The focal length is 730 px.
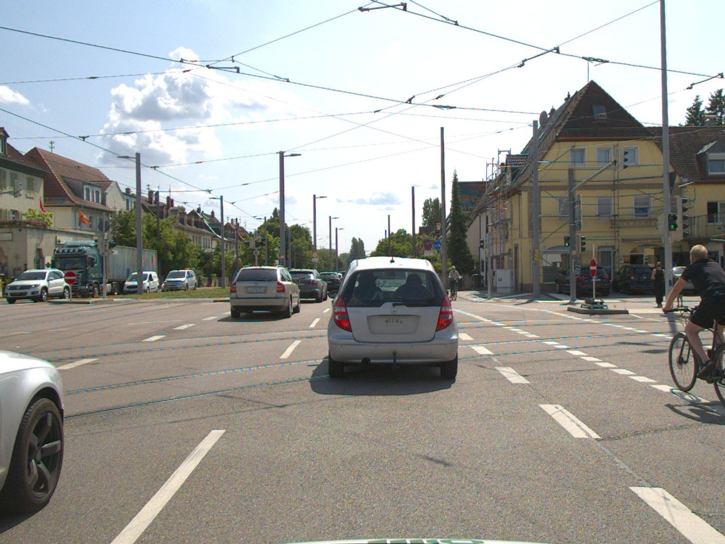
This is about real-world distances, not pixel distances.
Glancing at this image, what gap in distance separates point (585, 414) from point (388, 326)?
2643 millimetres

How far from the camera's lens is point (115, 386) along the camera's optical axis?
942 centimetres

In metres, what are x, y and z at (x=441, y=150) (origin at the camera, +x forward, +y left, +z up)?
(50.28, -5.42, 8.01)

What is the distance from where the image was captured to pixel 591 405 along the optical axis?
804cm

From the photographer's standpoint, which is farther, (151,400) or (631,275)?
(631,275)

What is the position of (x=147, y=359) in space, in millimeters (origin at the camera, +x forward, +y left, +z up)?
(12161, 3533, -1365)

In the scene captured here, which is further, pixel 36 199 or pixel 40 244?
pixel 36 199

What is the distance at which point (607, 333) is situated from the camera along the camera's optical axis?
1631 cm

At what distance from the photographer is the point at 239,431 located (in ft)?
22.2

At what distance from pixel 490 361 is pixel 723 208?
39.0 meters

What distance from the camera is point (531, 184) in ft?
145

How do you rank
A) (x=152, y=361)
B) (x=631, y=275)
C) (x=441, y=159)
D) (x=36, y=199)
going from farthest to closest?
(x=36, y=199) > (x=441, y=159) > (x=631, y=275) > (x=152, y=361)

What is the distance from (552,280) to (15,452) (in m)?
44.6

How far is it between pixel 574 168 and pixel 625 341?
3132 centimetres

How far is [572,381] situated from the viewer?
966 cm

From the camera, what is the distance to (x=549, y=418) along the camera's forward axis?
7390 millimetres

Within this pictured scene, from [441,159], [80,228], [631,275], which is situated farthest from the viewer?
[80,228]

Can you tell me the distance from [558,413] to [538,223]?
3263 cm

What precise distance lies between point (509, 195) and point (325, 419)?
135 feet

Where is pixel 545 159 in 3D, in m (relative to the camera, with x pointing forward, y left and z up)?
(44.37, -11.18, 6.53)

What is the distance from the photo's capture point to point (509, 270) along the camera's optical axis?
43593 millimetres

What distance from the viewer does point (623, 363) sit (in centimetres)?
1135
